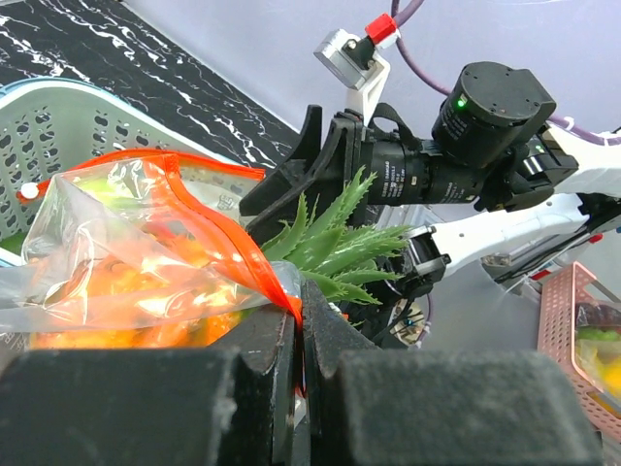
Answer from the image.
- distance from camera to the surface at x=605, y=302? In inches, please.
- 29.2 inches
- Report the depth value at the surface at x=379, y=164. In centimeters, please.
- 29.7 centimeters
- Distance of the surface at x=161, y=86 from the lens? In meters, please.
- 0.660 meters
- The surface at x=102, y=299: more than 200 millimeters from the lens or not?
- nope
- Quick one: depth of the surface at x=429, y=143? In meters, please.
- 0.309 meters
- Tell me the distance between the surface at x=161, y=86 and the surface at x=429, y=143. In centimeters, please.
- 52.9 centimeters
